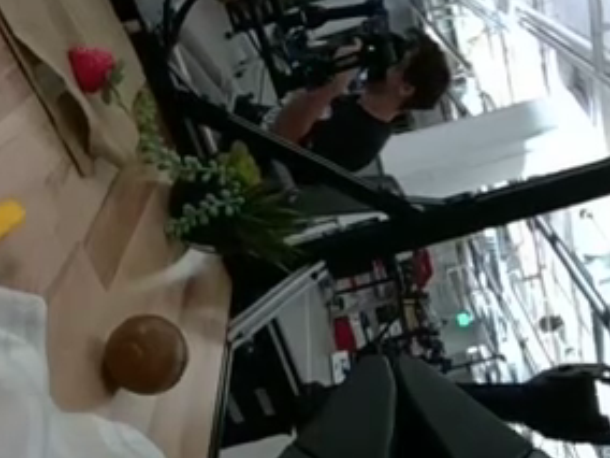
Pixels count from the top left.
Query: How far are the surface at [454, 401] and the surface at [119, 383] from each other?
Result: Straight line: 0.398 m.
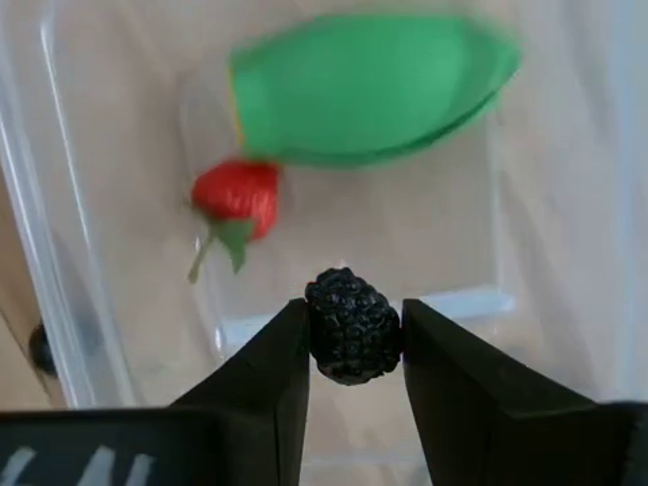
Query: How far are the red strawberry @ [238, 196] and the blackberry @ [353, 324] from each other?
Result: Straight line: 0.067 m.
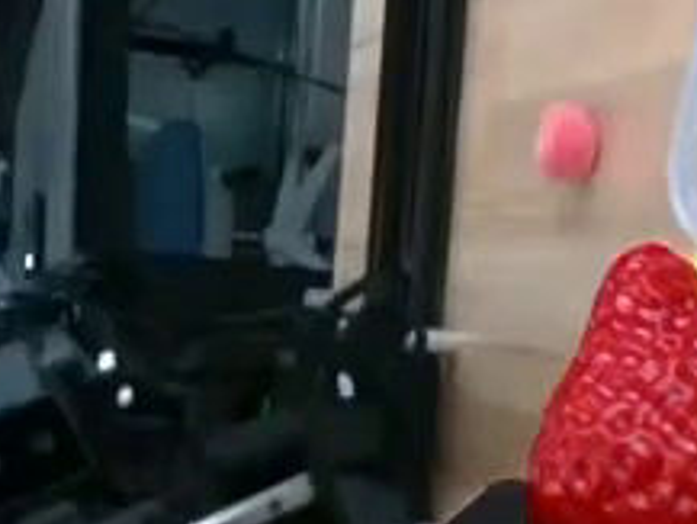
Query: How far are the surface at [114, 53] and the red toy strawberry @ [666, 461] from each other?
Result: Straight line: 1.033 m.
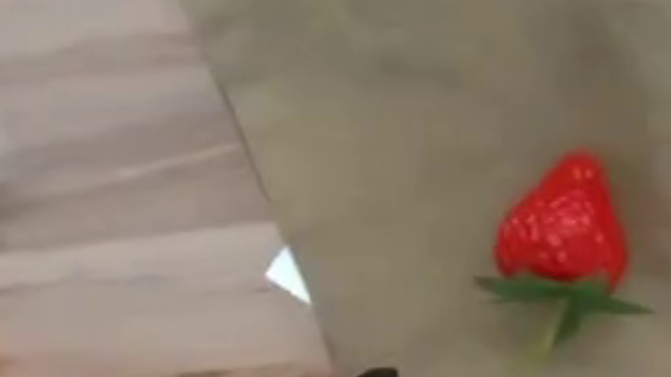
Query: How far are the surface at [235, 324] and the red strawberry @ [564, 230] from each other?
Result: Straight line: 0.111 m.
